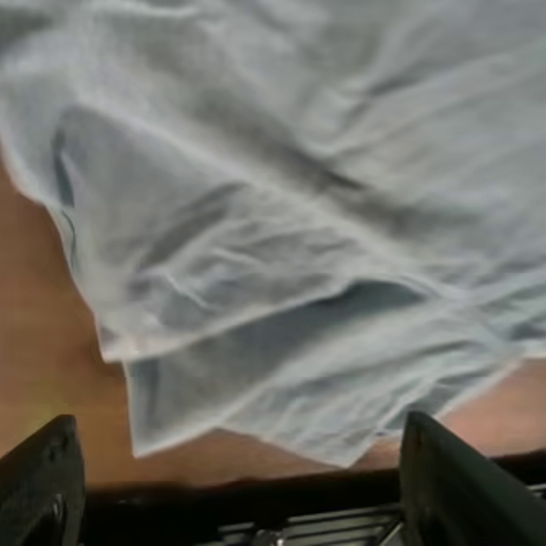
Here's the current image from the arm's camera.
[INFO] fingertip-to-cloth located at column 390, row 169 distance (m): 0.117
